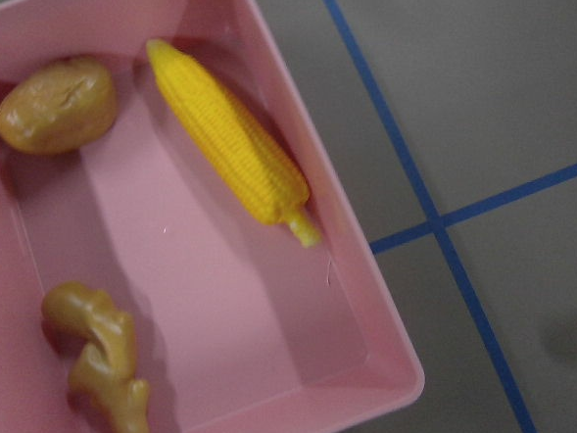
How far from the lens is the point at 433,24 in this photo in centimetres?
39.2

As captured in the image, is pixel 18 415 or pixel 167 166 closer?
pixel 18 415

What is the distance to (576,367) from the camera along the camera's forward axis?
0.334 m

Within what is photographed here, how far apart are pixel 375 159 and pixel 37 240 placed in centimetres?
28.0

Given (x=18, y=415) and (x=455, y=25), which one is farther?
(x=455, y=25)

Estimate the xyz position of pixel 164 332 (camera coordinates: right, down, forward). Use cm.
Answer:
(-9.5, 8.9, 34.8)

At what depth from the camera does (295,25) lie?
0.396 metres

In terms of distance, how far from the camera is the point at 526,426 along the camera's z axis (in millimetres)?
328

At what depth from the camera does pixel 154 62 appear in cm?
36.2

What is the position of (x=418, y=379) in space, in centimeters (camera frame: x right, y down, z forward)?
(6.9, 8.6, 24.1)

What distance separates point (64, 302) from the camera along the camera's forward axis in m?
0.332

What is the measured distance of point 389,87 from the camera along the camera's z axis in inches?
15.06

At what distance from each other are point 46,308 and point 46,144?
0.409ft

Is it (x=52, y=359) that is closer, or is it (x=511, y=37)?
(x=52, y=359)

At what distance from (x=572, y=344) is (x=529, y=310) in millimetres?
39

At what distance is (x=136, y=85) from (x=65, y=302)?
0.184m

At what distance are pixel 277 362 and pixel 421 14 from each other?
0.314 m

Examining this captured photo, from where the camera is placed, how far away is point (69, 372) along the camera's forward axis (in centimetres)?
33.1

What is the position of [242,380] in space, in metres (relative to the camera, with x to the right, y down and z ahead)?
(-0.034, 0.122, 0.339)

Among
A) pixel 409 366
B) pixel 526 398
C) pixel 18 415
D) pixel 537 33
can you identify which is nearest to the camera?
pixel 409 366

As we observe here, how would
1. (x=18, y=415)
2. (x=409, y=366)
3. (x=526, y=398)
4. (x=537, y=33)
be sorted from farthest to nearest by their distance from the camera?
(x=537, y=33)
(x=526, y=398)
(x=18, y=415)
(x=409, y=366)

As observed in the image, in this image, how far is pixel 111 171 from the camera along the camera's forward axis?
0.372 metres

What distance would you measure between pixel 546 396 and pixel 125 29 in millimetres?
414
